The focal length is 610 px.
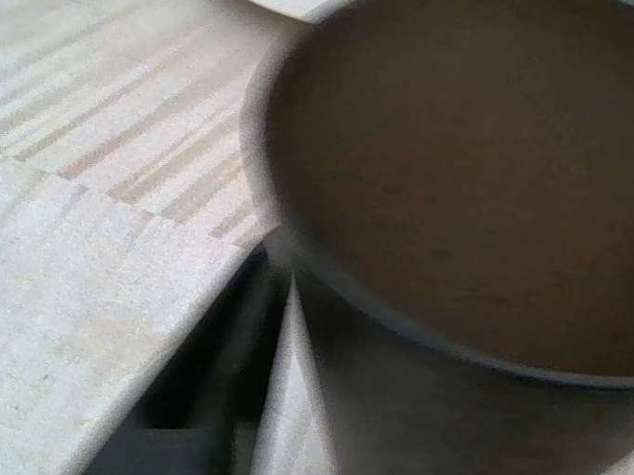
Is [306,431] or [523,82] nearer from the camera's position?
[523,82]

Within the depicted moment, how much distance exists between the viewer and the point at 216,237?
0.763 ft

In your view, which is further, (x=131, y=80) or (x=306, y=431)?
(x=131, y=80)

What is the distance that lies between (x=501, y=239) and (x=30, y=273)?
0.162 m

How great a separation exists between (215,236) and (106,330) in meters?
0.051

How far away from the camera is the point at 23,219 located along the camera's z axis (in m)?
0.243

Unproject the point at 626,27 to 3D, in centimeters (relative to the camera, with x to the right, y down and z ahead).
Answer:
(6.5, -4.5, 11.9)

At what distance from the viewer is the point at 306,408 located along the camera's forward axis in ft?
0.599

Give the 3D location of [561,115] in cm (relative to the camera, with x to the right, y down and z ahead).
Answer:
(5.8, -2.9, 13.5)

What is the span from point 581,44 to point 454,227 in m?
0.054

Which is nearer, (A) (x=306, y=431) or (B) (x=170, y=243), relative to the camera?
(A) (x=306, y=431)

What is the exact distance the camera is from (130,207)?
245mm

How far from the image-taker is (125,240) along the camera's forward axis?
23.3 cm

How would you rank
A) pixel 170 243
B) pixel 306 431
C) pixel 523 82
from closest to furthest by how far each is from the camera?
pixel 523 82
pixel 306 431
pixel 170 243

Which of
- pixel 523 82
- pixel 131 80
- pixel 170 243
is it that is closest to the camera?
pixel 523 82

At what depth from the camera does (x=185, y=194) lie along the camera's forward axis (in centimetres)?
24.8

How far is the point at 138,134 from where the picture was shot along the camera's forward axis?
0.275 meters

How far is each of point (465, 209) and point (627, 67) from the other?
51 mm

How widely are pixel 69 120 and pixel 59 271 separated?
0.086 metres

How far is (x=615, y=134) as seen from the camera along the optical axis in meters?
0.129

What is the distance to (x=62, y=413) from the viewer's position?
18.8 cm

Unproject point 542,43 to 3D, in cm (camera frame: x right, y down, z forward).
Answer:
(5.1, -4.4, 13.0)

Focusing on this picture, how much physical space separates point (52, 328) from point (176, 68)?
0.149m
